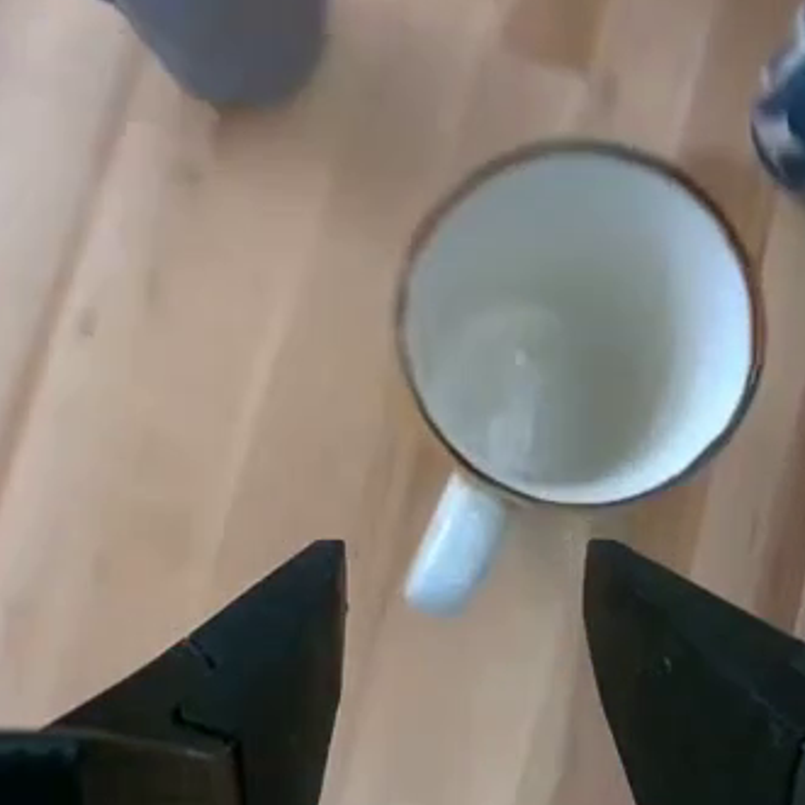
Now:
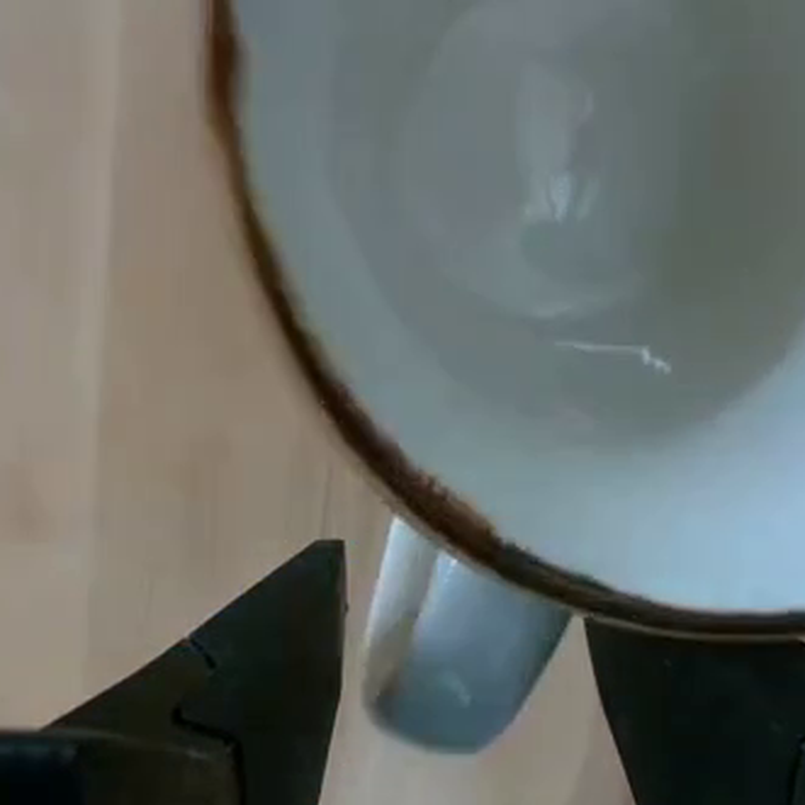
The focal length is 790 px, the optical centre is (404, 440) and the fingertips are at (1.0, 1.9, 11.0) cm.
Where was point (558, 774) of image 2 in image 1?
[501, 783]
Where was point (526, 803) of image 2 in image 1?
out of view
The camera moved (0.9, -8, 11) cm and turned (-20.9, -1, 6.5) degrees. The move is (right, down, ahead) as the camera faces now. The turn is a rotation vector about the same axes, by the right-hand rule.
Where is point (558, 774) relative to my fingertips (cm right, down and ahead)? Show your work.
Same point in image 1: (501, 783)
Lens distortion: small
With the camera's turn undone = (501, 783) rotated by (20.9, 1, -6.5) degrees = (526, 464)
Disparity in y = 464 - 774 = -310 px
Pixels from centre = 464 - 440 = 24 px
Depth = (focal length · move down - pixels from centre · move ahead) / disparity = (790 · (-8) - 24 · 11) / (-310) = (-6320 - 264) / (-310) = -6584 / (-310) = 21.2 cm
Right of the camera = (x - centre x) · depth / focal length = (558 - 404) · 21.2 / 790 = 4.1 cm
Down from the camera = (y - centre y) · depth / focal length = (774 - 440) · 21.2 / 790 = 9.0 cm
From the fingertips = (right, down, depth) - fingertips = (4.1, 9.0, 21.2) - (1.0, 1.9, 11.0) = (3.1, 7.1, 10.2) cm
Would closing now pinch that exact spot? no
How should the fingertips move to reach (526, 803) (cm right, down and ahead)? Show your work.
Same point in image 1: out of view, so can't triangulate
Depth by eye ≈ 21.7 cm
Right of the camera = (x - centre x) · depth / focal length = (526 - 404) · 21.7 / 790 = 3.4 cm
Down from the camera = (y - centre y) · depth / focal length = (803 - 440) · 21.7 / 790 = 10.0 cm
From the fingertips = (right, down, depth) - fingertips = (3.4, 10.0, 21.7) - (1.0, 1.9, 11.0) = (2.4, 8.1, 10.7) cm
Would closing now pinch that exact spot? no
